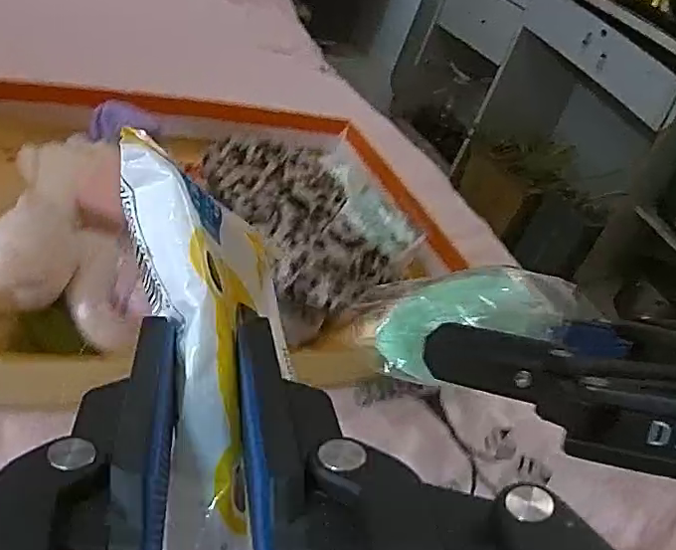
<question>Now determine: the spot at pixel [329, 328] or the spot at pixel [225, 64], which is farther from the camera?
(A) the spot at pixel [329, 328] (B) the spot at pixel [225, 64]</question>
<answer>(B)</answer>
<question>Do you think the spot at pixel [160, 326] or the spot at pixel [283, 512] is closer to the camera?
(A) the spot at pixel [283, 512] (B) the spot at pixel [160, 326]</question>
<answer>(A)</answer>
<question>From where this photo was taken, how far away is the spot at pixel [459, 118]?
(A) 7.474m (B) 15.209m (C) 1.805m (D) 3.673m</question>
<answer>(C)</answer>
